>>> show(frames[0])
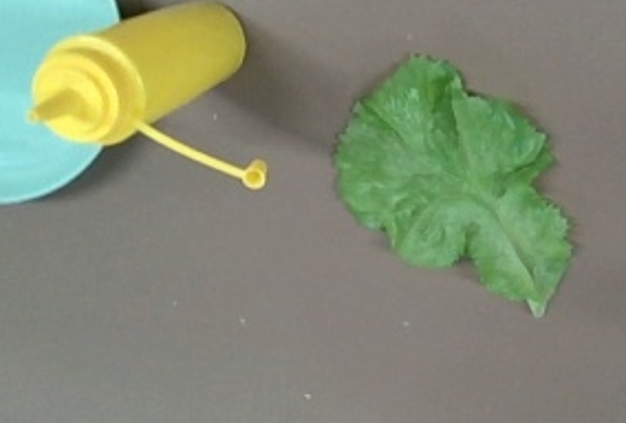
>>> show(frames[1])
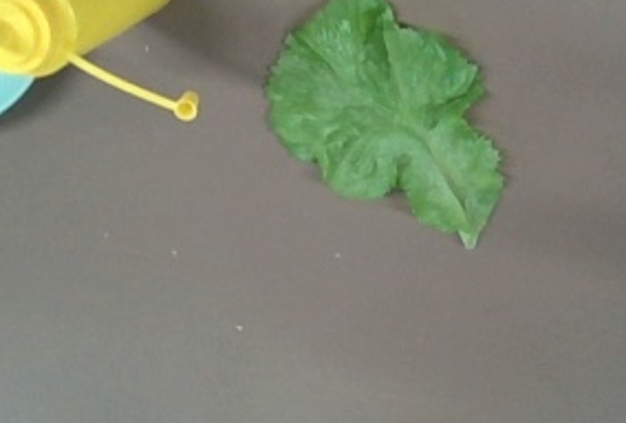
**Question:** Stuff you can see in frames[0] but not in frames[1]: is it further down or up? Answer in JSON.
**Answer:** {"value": "up"}

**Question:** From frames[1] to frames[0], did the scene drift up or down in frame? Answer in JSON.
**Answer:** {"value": "down"}

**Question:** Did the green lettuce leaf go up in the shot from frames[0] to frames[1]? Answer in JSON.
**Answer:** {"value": "yes"}

